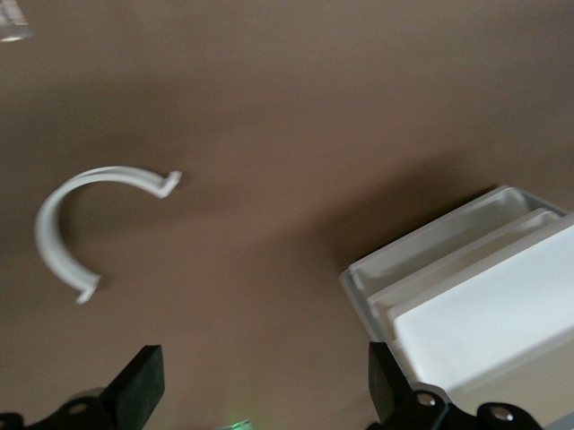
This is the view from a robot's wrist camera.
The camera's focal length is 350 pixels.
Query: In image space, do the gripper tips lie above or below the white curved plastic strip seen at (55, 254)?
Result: In the photo, the gripper tips are below the white curved plastic strip seen at (55, 254).
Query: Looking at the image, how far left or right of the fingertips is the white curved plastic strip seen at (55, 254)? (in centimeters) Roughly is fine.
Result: Roughly 26cm left for the white curved plastic strip seen at (55, 254).
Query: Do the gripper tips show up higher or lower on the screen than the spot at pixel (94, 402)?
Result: The gripper tips are higher in the image.
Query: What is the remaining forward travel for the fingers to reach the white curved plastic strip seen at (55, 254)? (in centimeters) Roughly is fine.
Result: The white curved plastic strip seen at (55, 254): 23cm.
